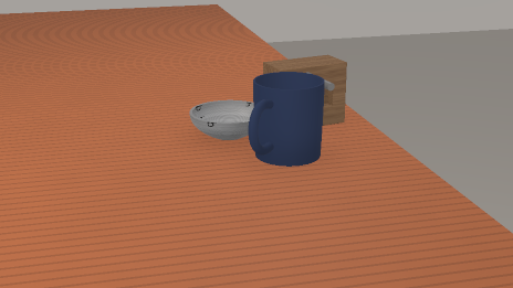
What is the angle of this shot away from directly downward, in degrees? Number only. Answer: 70
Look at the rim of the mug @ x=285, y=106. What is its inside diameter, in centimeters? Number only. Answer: 7
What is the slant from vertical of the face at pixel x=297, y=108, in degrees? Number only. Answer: 1
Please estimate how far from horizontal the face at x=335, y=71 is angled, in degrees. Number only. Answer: 90
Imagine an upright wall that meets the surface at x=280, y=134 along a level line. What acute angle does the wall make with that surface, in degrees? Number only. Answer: 2
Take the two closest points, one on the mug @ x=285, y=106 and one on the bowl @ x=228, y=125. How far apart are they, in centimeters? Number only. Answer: 1
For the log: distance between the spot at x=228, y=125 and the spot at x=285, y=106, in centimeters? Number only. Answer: 9
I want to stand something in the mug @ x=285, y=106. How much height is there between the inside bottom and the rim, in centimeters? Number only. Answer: 8
